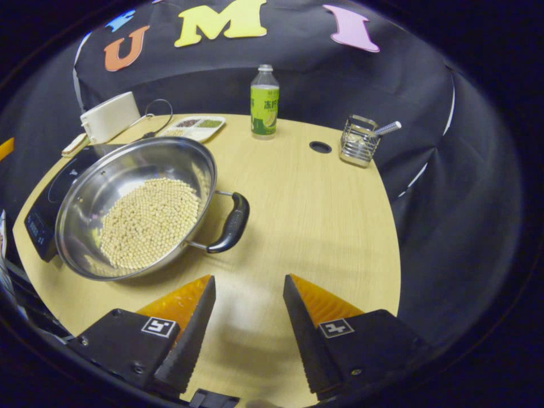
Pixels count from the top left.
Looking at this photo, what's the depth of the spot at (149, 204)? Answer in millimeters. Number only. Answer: 266
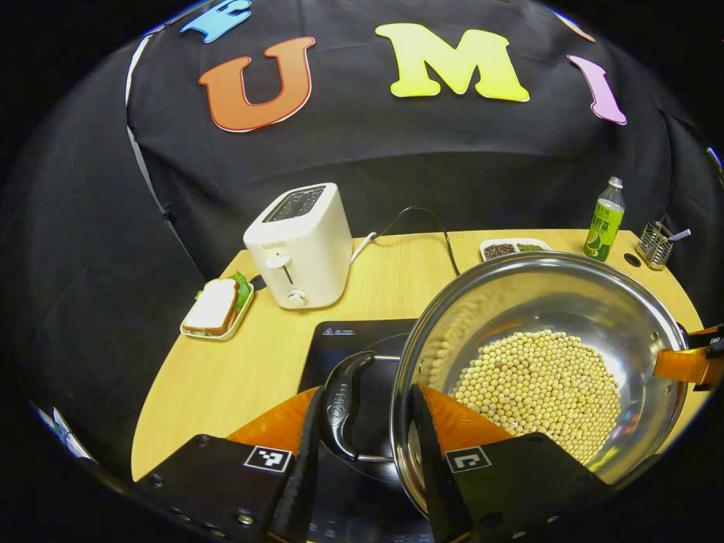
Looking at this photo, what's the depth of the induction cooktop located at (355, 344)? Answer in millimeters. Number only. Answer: 276
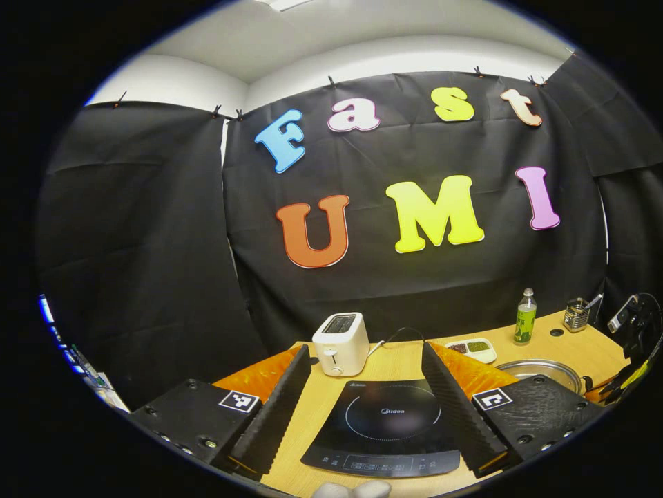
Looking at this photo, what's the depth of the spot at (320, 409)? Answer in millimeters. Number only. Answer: 403
